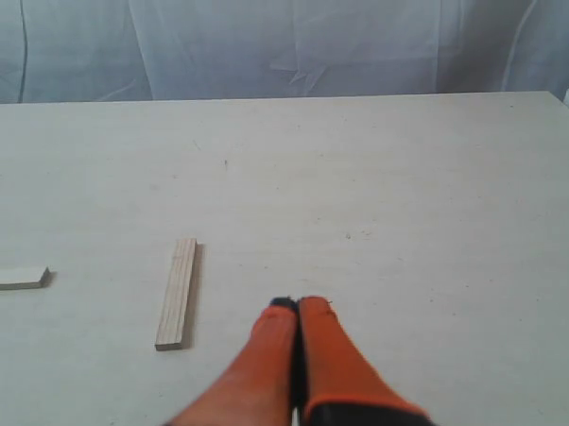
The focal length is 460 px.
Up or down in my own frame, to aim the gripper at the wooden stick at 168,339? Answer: down
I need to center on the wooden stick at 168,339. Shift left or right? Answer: left
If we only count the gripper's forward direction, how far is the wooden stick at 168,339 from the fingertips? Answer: 16.8 cm
